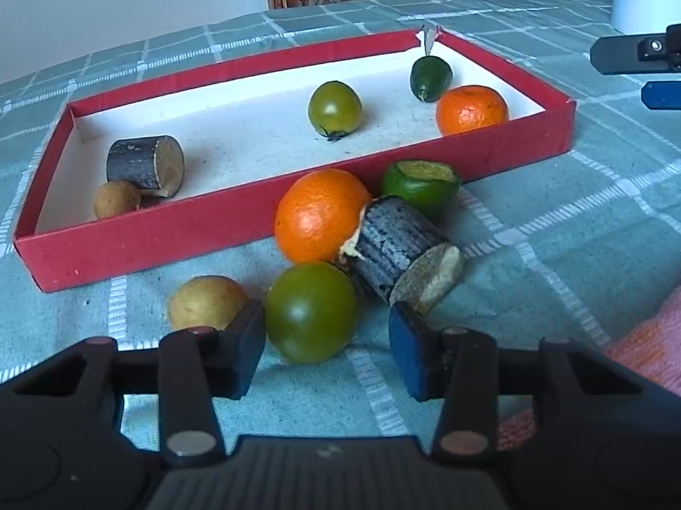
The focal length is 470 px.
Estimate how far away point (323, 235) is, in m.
0.17
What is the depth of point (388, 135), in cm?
29.9
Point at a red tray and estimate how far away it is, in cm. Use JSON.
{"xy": [242, 226], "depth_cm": 20.9}
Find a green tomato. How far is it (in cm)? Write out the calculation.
Pixel: (311, 312)
Edge pixels: (308, 262), (315, 364)
Apparent size = √((315 − 308)² + (364 − 262)²) = 102 px
True size ≈ 3.4 cm
Depth = focal length × true size / apparent size = 470 × 3.4 / 102 = 15.7 cm
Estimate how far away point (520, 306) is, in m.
0.17
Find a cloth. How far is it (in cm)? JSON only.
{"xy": [560, 201], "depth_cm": 22.3}
